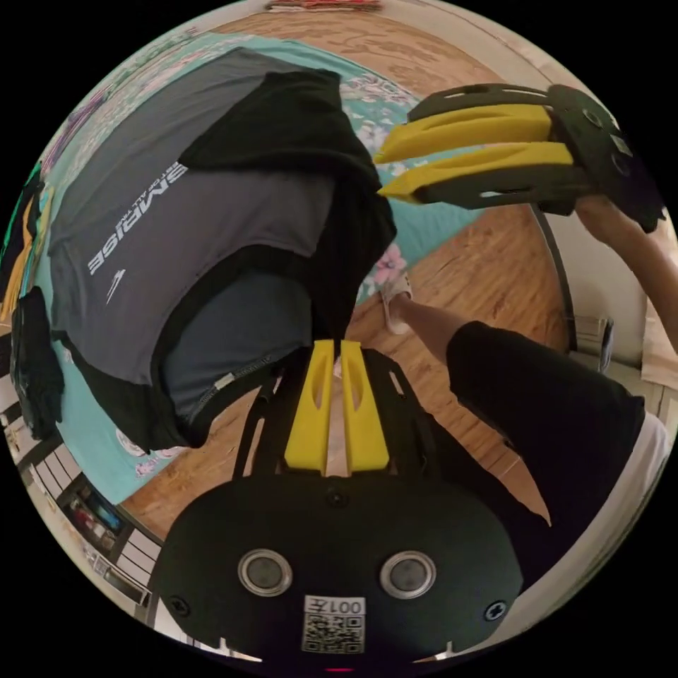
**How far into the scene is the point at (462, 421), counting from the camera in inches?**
57.5 inches

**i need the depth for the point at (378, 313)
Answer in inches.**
47.5 inches

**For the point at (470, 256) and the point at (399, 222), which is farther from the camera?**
The point at (470, 256)

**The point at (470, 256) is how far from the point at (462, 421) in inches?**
52.4 inches

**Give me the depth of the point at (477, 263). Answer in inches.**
47.1 inches

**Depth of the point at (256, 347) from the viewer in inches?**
9.5 inches

